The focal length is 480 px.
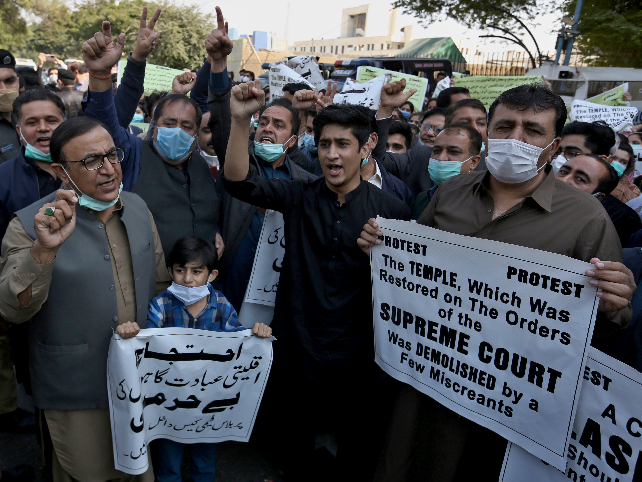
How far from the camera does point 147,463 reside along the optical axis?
2.47 m

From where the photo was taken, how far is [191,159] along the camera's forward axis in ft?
10.8

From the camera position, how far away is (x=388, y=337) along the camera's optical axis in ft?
8.21

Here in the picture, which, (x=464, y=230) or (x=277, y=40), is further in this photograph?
(x=277, y=40)

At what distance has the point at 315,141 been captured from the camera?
3472 mm

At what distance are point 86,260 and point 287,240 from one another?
1.04 m

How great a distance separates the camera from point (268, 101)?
7294 mm

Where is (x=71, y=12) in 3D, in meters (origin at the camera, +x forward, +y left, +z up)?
(46.19, 24.20, 22.11)

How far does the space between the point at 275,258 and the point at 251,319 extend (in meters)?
0.45

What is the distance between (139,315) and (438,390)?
1.55 m

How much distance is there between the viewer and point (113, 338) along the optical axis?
90.3 inches

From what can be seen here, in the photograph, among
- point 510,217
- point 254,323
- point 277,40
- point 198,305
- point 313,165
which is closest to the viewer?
point 510,217

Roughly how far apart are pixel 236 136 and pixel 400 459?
190cm

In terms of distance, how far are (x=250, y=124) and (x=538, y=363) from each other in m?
1.92

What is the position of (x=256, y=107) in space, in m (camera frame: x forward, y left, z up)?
(2.65, 0.36, 0.73)

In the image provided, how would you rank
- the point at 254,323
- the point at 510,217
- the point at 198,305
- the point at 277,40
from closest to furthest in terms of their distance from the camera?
the point at 510,217, the point at 198,305, the point at 254,323, the point at 277,40

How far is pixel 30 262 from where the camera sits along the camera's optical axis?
1.93 m

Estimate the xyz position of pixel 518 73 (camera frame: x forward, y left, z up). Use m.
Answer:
(21.58, -8.83, 7.48)

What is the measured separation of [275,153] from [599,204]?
6.87 feet

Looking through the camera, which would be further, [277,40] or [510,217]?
[277,40]

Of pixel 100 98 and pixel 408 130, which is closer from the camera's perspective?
pixel 100 98

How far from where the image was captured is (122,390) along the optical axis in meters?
2.35

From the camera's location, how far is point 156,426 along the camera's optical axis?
8.54ft
